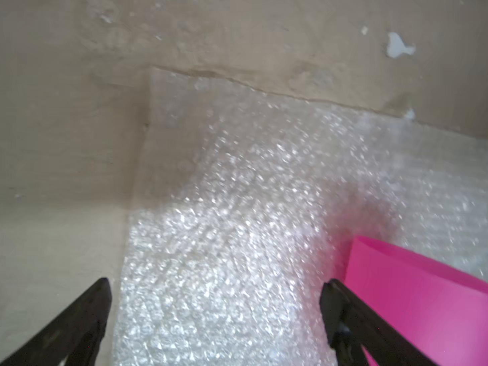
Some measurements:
Are my finger tips less than 30 centimeters off from the pink cup? Answer yes or no.
yes

Which side of the fingers is the bubble wrap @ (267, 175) on, and how far over? (in cm) Number only. Positive means left.
-4.0

In gripper-forward terms, how far away is the bubble wrap from the tips? (in cm) Number only.
9.7

